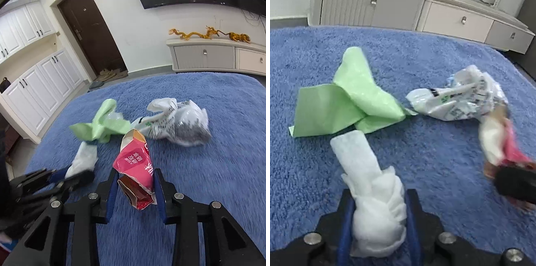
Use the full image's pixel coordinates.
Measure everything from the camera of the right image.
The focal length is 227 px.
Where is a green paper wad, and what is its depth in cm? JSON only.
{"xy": [343, 105], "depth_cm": 14.4}
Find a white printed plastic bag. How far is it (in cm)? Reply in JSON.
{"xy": [457, 104], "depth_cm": 18.2}
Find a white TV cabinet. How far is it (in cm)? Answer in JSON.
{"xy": [421, 10], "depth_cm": 118.1}
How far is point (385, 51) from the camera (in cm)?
26.3
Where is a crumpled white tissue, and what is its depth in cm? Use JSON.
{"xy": [376, 205], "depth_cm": 9.9}
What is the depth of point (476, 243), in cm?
12.7
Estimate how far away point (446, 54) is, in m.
0.29
